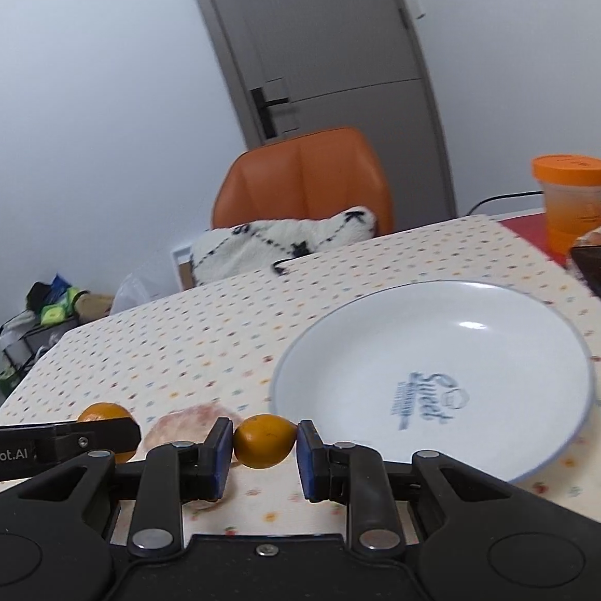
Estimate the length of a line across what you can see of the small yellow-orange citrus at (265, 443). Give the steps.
Actual span ~ 2.0 cm
Edges: (265, 414), (265, 468)
Span in the image = 468 - 414 = 54 px
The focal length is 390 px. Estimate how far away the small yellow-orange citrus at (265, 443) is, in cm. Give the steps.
Distance = focal length * actual span / span in the image = 390 * 2.0 / 54 = 14.4 cm
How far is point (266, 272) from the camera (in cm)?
55.1
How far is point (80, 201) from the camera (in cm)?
167.2
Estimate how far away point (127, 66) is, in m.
1.356
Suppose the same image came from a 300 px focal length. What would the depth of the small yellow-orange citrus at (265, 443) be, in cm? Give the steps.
Distance = focal length * actual span / span in the image = 300 * 2.0 / 54 = 11.1 cm
